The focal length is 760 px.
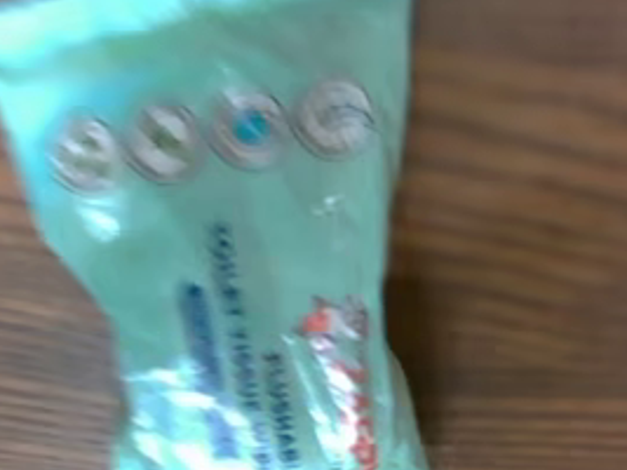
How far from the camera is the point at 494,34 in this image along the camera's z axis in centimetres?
15.6

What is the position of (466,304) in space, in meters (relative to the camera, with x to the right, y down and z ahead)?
(0.035, 0.016, 0.179)

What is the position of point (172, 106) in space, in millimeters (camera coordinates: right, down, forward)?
(-25, -22, 134)

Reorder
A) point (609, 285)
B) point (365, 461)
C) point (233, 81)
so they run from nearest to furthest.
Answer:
1. point (233, 81)
2. point (365, 461)
3. point (609, 285)

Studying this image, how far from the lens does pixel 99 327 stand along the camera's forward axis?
0.590 feet

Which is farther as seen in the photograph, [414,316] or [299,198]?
[414,316]

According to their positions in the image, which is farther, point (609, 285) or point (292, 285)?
point (609, 285)

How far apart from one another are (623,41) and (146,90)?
0.094 m

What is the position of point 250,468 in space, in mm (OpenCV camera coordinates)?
(-13, 48, 152)

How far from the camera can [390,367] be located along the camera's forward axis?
6.35 inches

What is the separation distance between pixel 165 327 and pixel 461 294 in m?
0.072

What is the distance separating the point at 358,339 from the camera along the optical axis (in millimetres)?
149

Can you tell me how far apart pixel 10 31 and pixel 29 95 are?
0.047ft

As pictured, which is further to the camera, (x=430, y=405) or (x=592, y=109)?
(x=430, y=405)

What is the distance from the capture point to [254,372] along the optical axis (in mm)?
146

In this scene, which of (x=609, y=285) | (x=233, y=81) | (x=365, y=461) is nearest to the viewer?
(x=233, y=81)

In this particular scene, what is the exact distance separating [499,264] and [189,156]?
0.258 ft

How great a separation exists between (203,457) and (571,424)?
3.82 inches

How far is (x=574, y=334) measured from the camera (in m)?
0.183

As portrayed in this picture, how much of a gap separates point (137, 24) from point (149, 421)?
7.7 centimetres

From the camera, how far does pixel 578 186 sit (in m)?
0.169

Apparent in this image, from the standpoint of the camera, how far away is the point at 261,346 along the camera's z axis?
0.144 meters

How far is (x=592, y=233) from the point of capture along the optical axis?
17.3 centimetres
